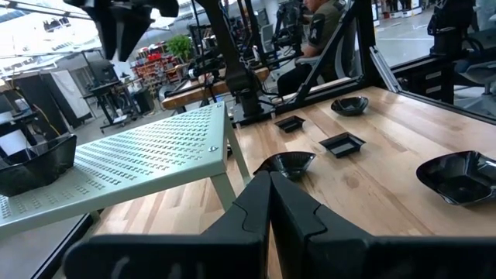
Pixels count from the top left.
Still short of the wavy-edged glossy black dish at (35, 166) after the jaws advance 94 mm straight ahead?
Yes
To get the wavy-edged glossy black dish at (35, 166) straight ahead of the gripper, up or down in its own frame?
down
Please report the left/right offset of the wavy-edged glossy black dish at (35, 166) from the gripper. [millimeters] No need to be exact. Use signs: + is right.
-288
